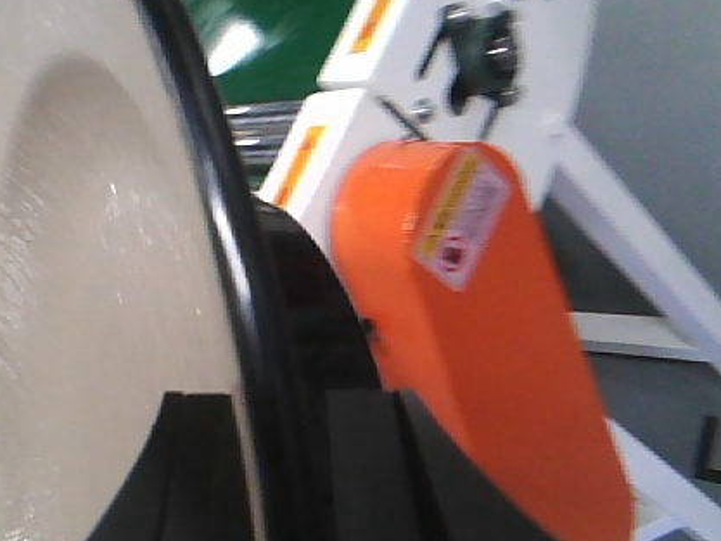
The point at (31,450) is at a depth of 221 millimeters.
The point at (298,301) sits 173 millimeters from the camera.
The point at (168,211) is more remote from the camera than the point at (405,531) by 73 millimeters.
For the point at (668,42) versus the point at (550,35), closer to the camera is the point at (550,35).
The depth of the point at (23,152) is 211 millimeters.
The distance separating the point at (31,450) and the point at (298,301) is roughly 97 millimeters.
